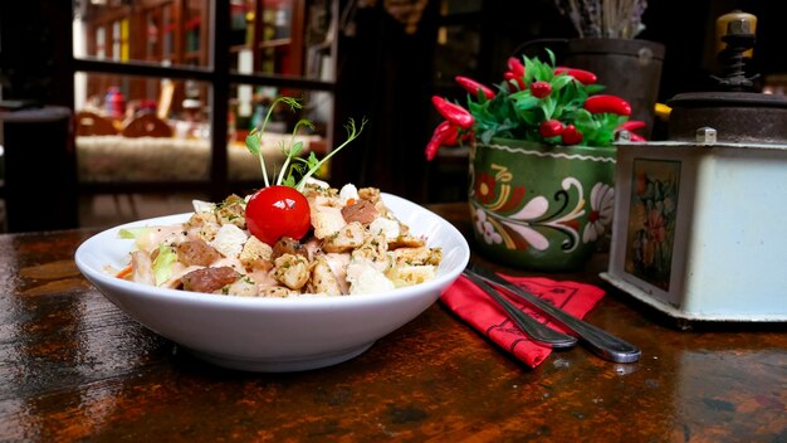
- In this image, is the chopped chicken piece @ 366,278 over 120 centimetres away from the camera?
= No.
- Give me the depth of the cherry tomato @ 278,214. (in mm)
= 525
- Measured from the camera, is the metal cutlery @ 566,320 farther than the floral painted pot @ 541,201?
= No.
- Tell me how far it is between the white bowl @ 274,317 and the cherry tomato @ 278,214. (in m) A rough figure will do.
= 0.10
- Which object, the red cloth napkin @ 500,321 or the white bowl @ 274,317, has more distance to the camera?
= red cloth napkin
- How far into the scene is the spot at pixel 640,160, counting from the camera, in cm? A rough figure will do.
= 68
